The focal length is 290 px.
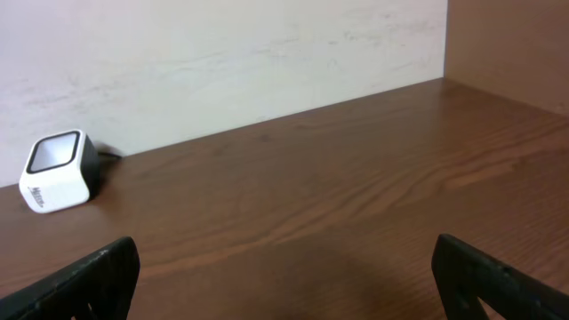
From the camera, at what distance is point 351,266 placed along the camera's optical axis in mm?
269

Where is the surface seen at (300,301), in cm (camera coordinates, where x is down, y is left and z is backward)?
(12.2, -1.6, -24.6)

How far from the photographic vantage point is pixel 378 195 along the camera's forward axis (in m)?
0.348

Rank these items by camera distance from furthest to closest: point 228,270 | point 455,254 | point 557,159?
point 557,159
point 228,270
point 455,254

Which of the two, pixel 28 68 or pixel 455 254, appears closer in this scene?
pixel 455 254

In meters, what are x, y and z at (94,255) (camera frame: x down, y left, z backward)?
(0.026, 0.051, -0.078)

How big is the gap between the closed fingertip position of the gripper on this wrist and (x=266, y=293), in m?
0.186

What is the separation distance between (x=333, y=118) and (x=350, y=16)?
0.193 meters

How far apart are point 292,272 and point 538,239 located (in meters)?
0.226

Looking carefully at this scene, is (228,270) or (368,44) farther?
(368,44)

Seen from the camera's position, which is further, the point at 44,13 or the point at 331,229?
the point at 44,13

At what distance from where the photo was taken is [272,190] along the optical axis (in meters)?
0.392

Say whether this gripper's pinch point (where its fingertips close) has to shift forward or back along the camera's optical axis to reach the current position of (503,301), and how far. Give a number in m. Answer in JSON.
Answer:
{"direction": "back", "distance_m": 0.028}

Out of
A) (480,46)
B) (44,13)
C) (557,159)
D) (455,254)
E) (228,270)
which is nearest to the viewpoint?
(455,254)

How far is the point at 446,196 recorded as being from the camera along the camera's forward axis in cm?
32.6

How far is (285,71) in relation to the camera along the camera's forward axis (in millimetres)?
555

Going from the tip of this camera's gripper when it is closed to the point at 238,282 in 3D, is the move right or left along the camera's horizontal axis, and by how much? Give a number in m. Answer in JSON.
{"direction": "left", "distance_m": 0.041}

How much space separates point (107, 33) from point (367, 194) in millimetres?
474

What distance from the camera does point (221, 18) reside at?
0.490 meters

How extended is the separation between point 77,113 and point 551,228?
67.7cm

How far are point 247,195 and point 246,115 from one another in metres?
0.231

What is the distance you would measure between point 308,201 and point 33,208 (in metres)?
0.406

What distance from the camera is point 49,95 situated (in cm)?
48.6

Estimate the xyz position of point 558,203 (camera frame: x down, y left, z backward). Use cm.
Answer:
(4.5, -28.2, -29.1)

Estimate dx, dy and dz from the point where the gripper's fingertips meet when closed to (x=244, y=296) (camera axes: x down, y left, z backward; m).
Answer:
(0.090, 0.034, -0.165)

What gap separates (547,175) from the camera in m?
0.328

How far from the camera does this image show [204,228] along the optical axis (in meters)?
0.348
